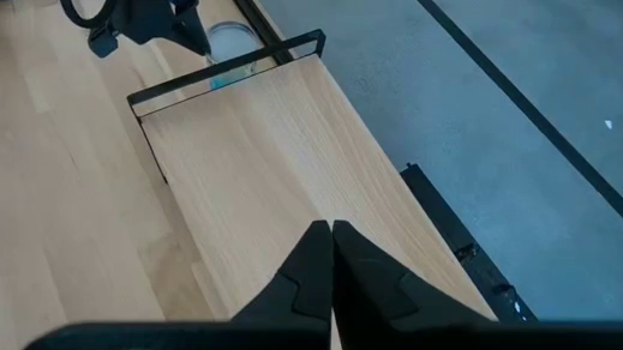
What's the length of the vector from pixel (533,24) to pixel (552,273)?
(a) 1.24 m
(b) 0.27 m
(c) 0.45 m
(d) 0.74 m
a

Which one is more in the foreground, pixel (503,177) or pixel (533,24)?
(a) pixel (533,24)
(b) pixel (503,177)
b

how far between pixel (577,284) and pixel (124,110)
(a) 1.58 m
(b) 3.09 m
a

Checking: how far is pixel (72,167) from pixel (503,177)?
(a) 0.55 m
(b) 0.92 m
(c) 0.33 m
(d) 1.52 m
d

